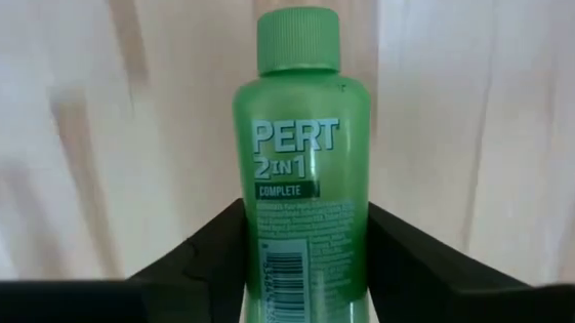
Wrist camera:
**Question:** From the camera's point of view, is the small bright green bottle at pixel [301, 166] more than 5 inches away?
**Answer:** no

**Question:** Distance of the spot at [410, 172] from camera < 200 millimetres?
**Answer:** yes

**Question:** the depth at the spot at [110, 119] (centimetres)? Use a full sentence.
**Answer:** The range from the camera to the spot at [110, 119] is 13.1 centimetres.

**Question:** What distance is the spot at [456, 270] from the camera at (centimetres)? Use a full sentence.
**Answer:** The range from the camera to the spot at [456, 270] is 6.5 centimetres.

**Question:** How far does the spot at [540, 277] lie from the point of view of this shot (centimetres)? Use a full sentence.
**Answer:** The spot at [540, 277] sits 15.7 centimetres from the camera.

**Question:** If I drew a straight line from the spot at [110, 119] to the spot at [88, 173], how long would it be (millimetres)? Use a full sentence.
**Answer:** The segment joining the spot at [110, 119] and the spot at [88, 173] has a length of 27 millimetres.

